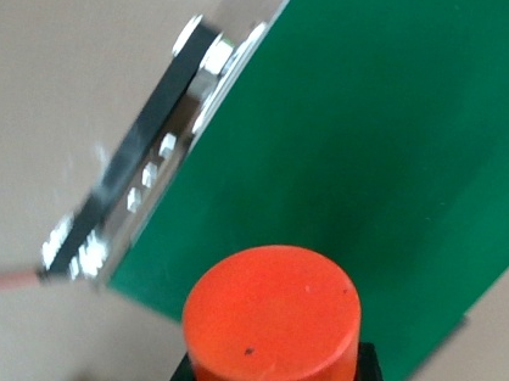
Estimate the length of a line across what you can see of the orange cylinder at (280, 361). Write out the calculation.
Physical size ≈ 4.1 cm
Endpoints: (190, 361), (357, 361)
Size in pixels = 357 - 190 = 167 px
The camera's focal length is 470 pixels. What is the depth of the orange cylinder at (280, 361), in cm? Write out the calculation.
Distance = focal length × physical size / size in pixels = 470 × 4.1 / 167 = 11.5 cm
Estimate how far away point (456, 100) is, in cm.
18.2
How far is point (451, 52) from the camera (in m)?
0.175
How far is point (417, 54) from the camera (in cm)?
17.4
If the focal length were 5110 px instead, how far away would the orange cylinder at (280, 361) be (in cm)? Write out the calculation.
Distance = focal length × physical size / size in pixels = 5110 × 4.1 / 167 = 125.5 cm
